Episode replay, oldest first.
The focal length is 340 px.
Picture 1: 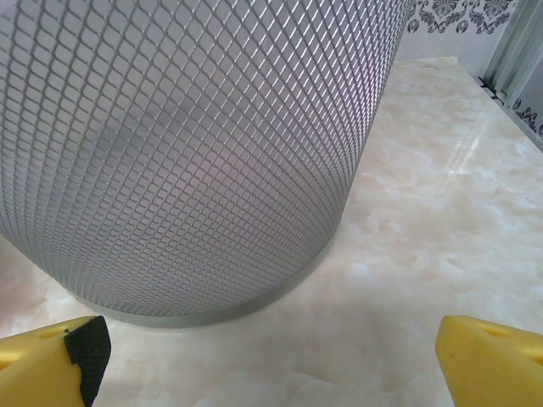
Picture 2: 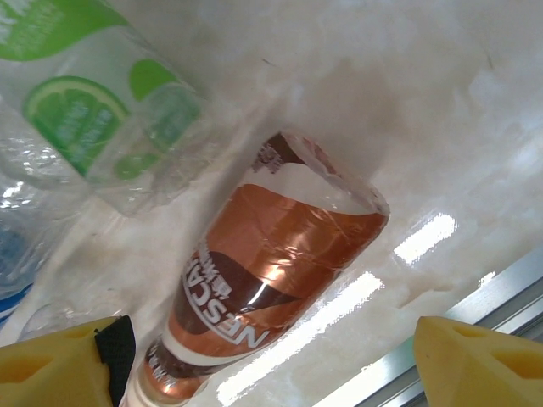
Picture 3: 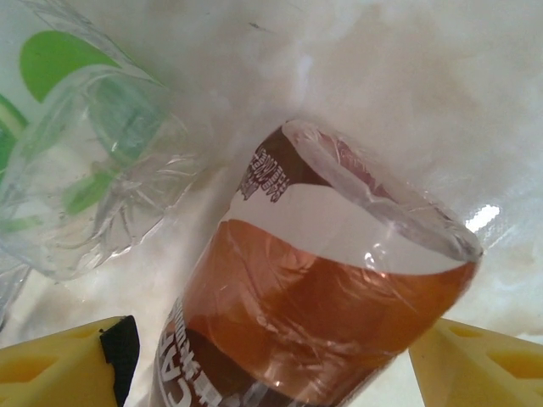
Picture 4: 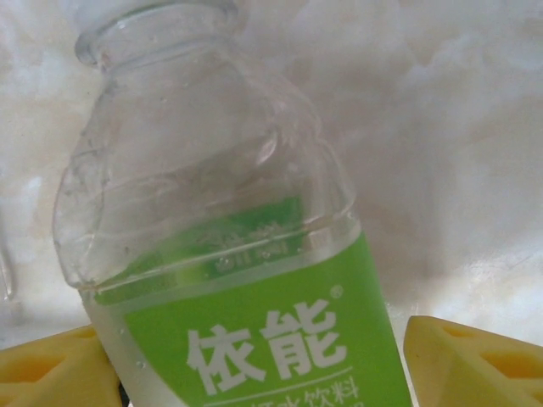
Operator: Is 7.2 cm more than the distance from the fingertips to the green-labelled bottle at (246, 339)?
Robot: yep
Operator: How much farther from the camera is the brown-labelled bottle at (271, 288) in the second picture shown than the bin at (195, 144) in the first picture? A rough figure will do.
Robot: 3 cm
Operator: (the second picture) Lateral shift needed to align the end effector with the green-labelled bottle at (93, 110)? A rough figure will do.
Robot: 7 cm to the left
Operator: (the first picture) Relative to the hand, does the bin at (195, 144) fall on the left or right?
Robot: left
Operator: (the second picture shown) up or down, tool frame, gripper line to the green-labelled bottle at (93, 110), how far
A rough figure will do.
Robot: 5 cm up
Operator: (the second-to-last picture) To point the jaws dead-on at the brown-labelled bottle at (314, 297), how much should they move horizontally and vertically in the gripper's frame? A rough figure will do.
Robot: 1 cm to the right, 3 cm up
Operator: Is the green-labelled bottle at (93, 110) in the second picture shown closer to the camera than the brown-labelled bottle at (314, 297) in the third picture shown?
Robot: nope
